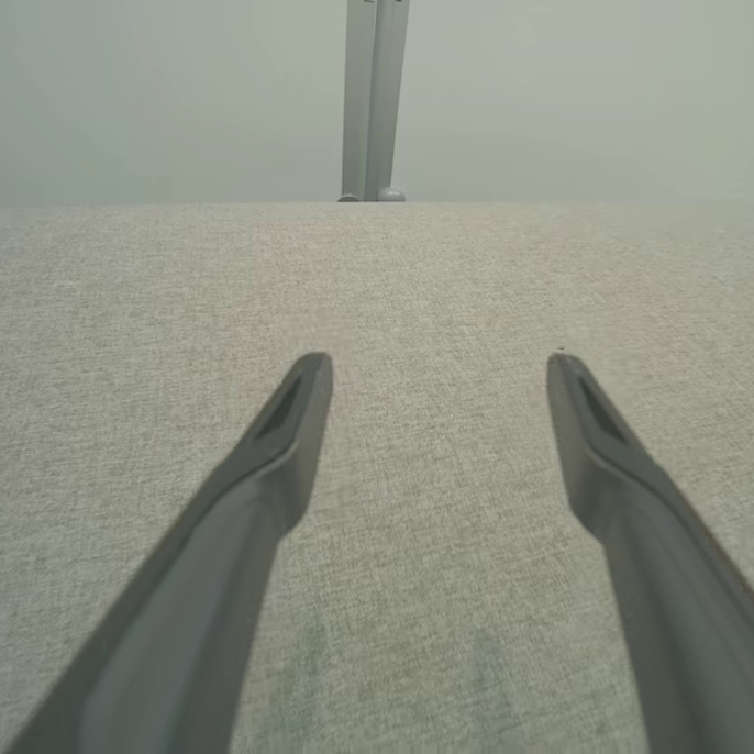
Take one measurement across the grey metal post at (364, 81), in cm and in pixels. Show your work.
Physical size ≈ 7.1 cm
Edges: (344, 81), (401, 83)
Size in the image = sqrt((401 - 344)^2 + (83 - 81)^2) = 57 px
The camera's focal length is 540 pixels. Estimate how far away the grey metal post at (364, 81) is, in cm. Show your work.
Depth = focal length * physical size / size in the image = 540 * 7.1 / 57 = 67.3 cm
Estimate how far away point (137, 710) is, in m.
0.052
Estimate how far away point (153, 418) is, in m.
0.193
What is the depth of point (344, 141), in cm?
67.4
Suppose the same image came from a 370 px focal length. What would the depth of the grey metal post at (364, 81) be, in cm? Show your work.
Depth = focal length * physical size / size in the image = 370 * 7.1 / 57 = 46.1 cm
